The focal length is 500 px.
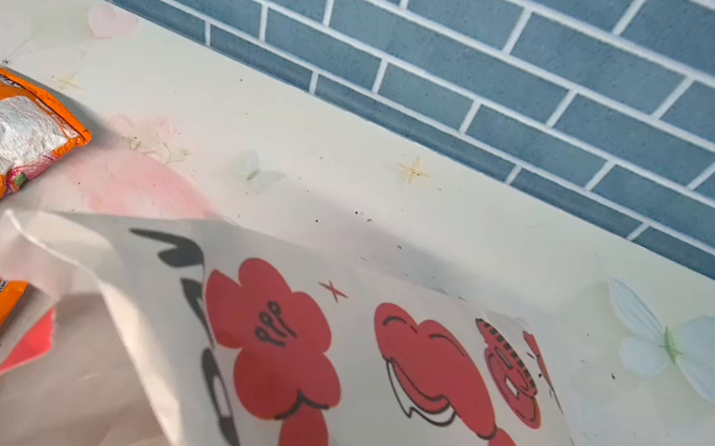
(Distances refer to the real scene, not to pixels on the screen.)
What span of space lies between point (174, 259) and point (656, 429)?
41.7 cm

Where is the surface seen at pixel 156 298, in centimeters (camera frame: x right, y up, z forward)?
(-4.2, -1.5, 9.9)

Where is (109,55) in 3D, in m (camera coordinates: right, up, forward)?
(-0.242, 0.151, 0.489)

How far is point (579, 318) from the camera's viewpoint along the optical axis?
45.0 cm

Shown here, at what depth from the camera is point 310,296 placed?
0.509ft

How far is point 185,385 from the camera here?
0.087 metres

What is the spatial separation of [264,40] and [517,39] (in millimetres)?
235

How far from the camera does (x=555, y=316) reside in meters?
0.444

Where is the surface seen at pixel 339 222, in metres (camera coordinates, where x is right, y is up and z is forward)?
(-0.018, -0.002, 0.442)

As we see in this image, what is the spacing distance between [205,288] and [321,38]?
433 mm

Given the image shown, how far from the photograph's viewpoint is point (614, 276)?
0.487 m

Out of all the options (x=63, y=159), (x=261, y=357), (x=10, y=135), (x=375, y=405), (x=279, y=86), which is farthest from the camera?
(x=279, y=86)

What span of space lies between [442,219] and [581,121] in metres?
0.134

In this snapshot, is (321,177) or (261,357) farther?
(321,177)

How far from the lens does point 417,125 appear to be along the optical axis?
1.780 ft

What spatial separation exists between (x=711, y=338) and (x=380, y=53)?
365 millimetres

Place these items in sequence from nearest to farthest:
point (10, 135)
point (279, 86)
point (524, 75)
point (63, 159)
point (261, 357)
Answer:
1. point (261, 357)
2. point (10, 135)
3. point (63, 159)
4. point (524, 75)
5. point (279, 86)

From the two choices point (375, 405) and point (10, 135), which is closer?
point (375, 405)

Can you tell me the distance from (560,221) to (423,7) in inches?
8.46

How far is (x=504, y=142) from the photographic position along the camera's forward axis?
52.5 centimetres

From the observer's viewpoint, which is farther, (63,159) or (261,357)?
(63,159)

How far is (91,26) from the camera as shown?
19.96 inches

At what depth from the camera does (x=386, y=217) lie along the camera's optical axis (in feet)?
1.507
